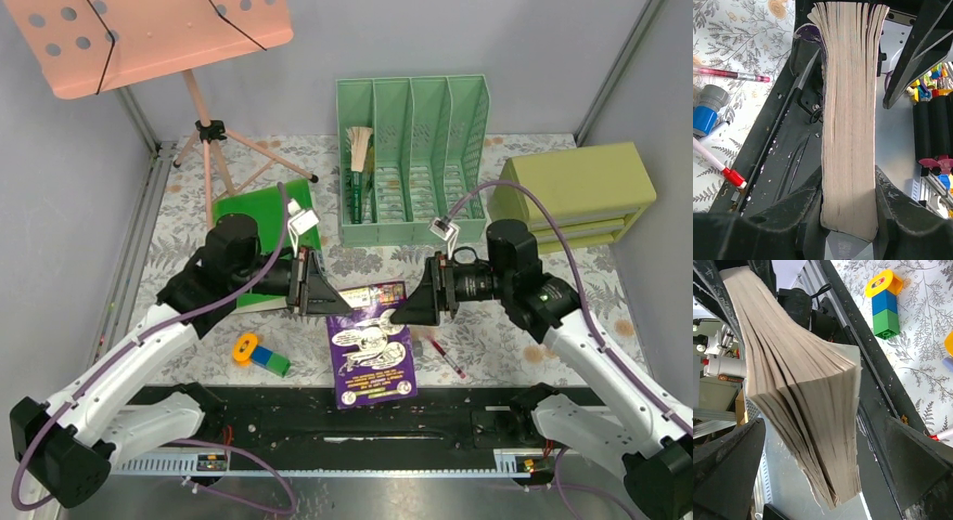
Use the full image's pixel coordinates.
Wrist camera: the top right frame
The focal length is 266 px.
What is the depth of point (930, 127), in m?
0.815
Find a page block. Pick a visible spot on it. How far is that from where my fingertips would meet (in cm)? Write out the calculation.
Where the fingertips would meet: at (848, 169), depth: about 14.9 cm
Page block: at (850, 121), depth: about 12.1 cm
Ahead = object depth - fingertip depth = 12.1 - 14.9 = -2.8 cm
Right of the fingertips: about 0.1 cm
Down from the fingertips: about -2.5 cm
Total distance = sqrt(ahead^2 + right^2 + down^2) = sqrt((-2.8)^2 + 0.1^2 + (-2.5)^2) = 3.8 cm
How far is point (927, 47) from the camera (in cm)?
19.0
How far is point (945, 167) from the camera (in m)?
0.810
